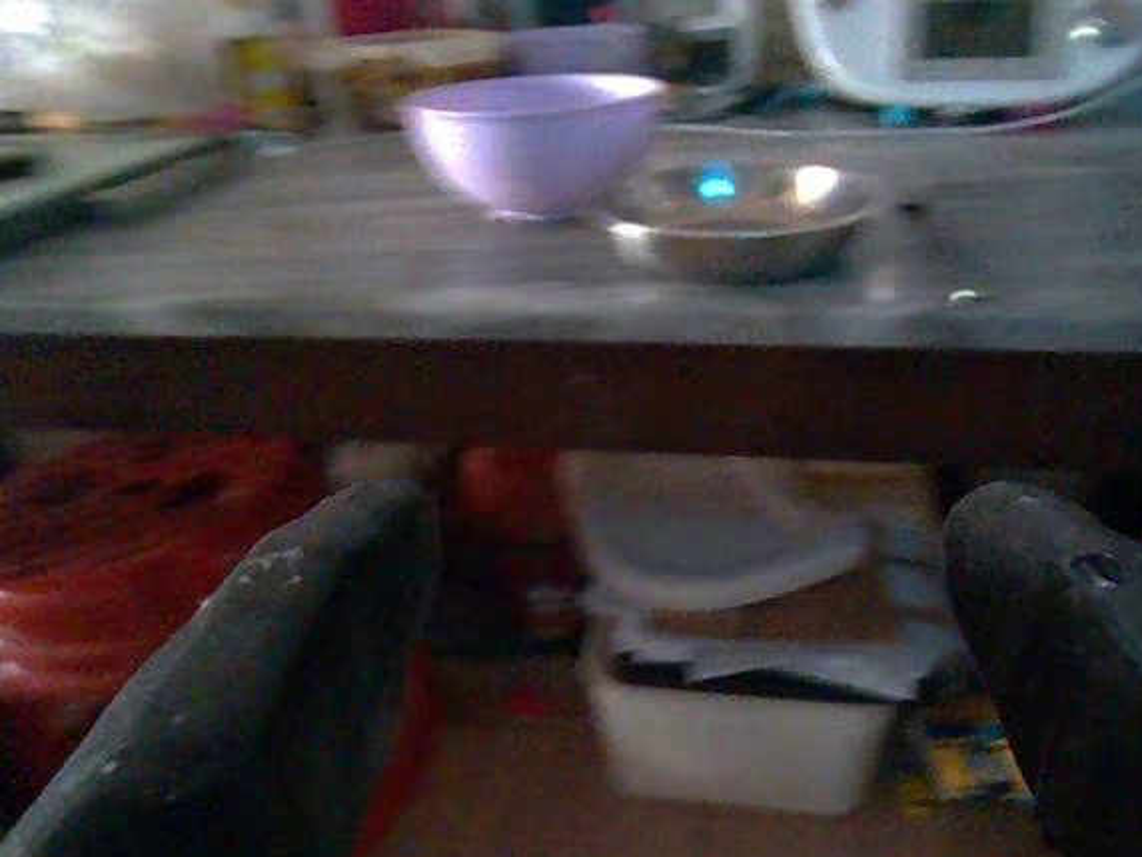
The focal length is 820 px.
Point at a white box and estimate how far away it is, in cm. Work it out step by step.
Position in the image: (675, 744)
Opposite edges: (592, 703), (871, 779)
Size in pixels = √((871 − 592)² + (779 − 703)²) = 289 px
Actual size ≈ 30.6 cm
Distance from the camera = focal length × actual size / size in pixels = 820 × 30.6 / 289 = 86.8 cm
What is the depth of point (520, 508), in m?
0.96
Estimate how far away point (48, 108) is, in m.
0.64
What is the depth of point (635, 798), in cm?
93.4
